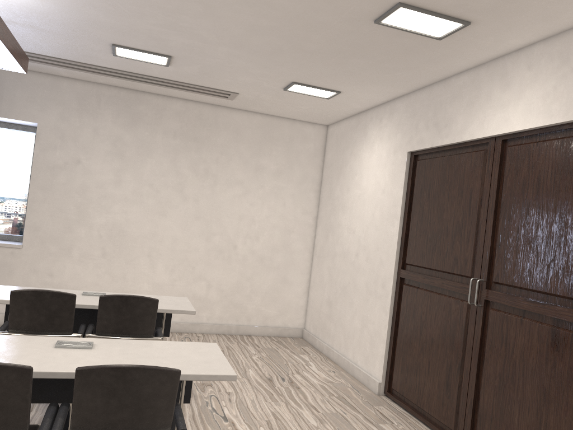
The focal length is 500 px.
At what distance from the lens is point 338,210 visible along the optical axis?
243 inches

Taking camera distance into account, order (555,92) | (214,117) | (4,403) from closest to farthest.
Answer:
(4,403)
(555,92)
(214,117)

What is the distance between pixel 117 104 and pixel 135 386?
15.9ft

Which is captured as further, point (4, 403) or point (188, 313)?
point (188, 313)

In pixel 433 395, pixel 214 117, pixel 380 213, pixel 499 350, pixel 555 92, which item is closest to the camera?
pixel 555 92

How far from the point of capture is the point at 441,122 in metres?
4.30

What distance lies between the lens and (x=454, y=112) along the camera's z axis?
4.14 meters

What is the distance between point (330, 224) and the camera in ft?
20.9

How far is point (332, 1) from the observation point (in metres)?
3.09

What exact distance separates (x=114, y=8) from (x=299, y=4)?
140 centimetres

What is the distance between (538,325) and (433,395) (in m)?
1.26

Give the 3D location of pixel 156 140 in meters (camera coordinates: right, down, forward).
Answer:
(-1.61, -0.93, 6.16)

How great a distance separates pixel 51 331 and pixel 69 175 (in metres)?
3.14

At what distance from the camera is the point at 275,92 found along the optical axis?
17.8 ft

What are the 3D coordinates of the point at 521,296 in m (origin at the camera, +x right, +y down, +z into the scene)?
(1.57, 0.54, 3.30)

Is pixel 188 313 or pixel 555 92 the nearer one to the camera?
pixel 555 92

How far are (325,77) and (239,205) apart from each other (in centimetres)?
238

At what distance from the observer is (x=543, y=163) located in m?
3.24

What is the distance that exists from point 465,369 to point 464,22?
8.01 ft

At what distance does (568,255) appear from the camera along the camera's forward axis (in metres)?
2.97

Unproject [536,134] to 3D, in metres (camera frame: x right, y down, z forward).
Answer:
(1.67, -0.54, 3.32)

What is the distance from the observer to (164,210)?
6205 millimetres

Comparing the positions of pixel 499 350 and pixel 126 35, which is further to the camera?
pixel 126 35
